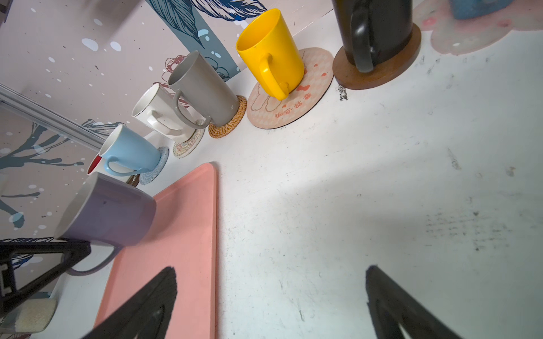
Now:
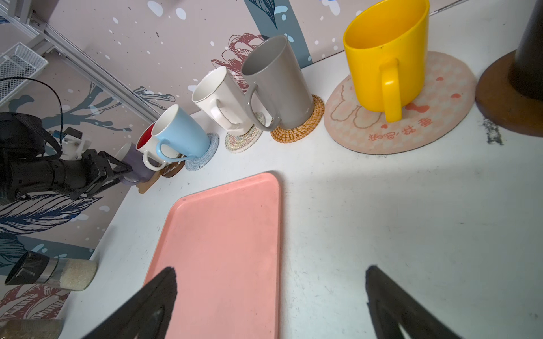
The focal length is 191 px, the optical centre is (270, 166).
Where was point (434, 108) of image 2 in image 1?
[312, 86]
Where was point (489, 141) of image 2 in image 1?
[341, 99]
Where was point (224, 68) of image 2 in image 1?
[158, 84]
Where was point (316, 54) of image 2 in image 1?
[242, 65]
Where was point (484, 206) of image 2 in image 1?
[338, 140]
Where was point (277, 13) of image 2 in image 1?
[200, 35]
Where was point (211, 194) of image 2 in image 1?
[163, 196]
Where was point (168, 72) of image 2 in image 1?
[113, 101]
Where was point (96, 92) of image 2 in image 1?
[40, 131]
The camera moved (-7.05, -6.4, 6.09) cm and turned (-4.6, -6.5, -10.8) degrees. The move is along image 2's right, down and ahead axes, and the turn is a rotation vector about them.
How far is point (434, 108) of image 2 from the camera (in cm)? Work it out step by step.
In image 1: (312, 86)
Lens distortion: small
Without the rotation = (312, 86) rotated by (4.6, 6.5, 10.8) degrees = (354, 76)
Disparity in x = 354 - 434 = -80 px
Pixels from centre = 354 - 270 = 84 px
Depth = (focal length * move right - pixels from centre * move ahead) / disparity = (191 * (-7.05) - 84 * 6.09) / (-80) = (-1346.55 - 511.56) / (-80) = -1858.11 / (-80) = 23.2 cm
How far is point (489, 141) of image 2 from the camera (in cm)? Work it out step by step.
In image 1: (341, 99)
Lens distortion: small
Without the rotation = (341, 99) rotated by (4.6, 6.5, 10.8) degrees = (384, 95)
Disparity in x = 384 - 489 = -105 px
Pixels from centre = 384 - 270 = 114 px
Depth = (focal length * move right - pixels from centre * move ahead) / disparity = (191 * (-7.05) - 114 * 6.09) / (-105) = (-1346.55 - 694.26) / (-105) = -2040.81 / (-105) = 19.4 cm
